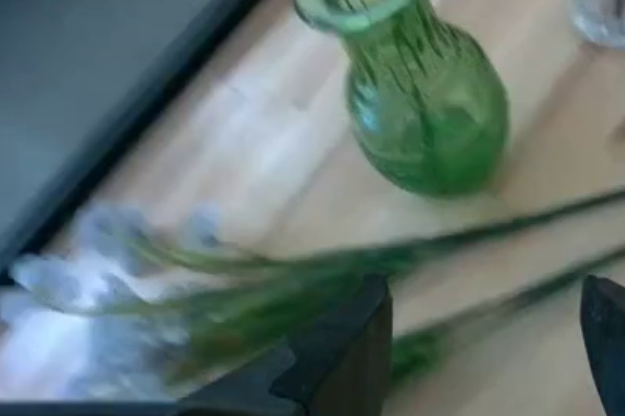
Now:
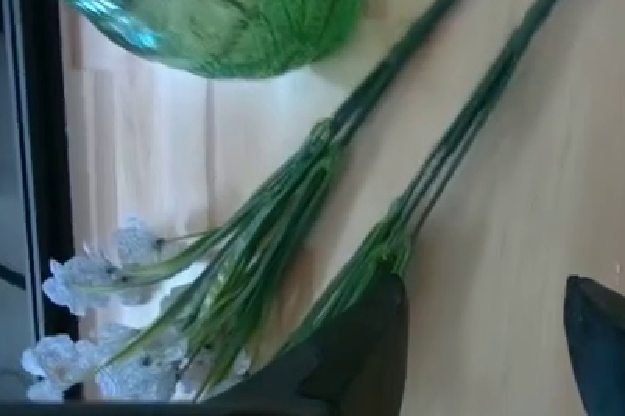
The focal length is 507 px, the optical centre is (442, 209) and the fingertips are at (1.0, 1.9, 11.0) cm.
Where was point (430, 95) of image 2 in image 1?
[499, 268]
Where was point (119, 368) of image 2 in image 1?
[109, 320]
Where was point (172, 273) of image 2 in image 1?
[195, 268]
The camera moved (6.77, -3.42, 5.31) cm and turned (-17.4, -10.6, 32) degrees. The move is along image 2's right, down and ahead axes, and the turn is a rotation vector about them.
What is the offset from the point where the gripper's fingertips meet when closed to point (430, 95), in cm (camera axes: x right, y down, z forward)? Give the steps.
In image 1: (499, 268)
Lens distortion: small
With the camera's turn undone = (499, 268) rotated by (17.4, 10.6, -32) degrees = (576, 50)
Shift in x = 576 - 430 = 146 px
Pixels from centre = 576 - 442 = 134 px
Depth = (focal length * move right - pixels from centre * move ahead) / shift = (507 * 6.77 - 134 * 5.31) / 146 = (3432.39 - 711.54) / 146 = 2720.85 / 146 = 18.6 cm
Right of the camera = (x - centre x) * depth / focal length = (430 - 442) * 18.6 / 507 = -0.4 cm
Down from the camera = (y - centre y) * depth / focal length = (95 - 209) * 18.6 / 507 = -4.2 cm
From the fingertips = (right, down, depth) - fingertips = (-0.4, -4.2, 18.6) - (1.0, 1.9, 11.0) = (-1.4, -6.1, 7.6) cm
Between the fingers? no
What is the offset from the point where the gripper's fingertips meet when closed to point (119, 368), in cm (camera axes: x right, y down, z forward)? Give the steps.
In image 1: (109, 320)
Lens distortion: small
With the camera's turn undone = (109, 320) rotated by (17.4, 10.6, -32) degrees = (294, 282)
Shift in x = 294 - 119 = 175 px
Pixels from centre = 294 - 442 = -148 px
Depth = (focal length * move right - pixels from centre * move ahead) / shift = (507 * 6.77 - (-148) * 5.31) / 175 = (3432.39 - (-785.88)) / 175 = 4218.27 / 175 = 24.1 cm
Right of the camera ~ -15.6 cm
Down from the camera ~ 7.7 cm
From the fingertips = (right, down, depth) - fingertips = (-15.6, 7.7, 24.1) - (1.0, 1.9, 11.0) = (-16.6, 5.8, 13.1) cm
Between the fingers? no
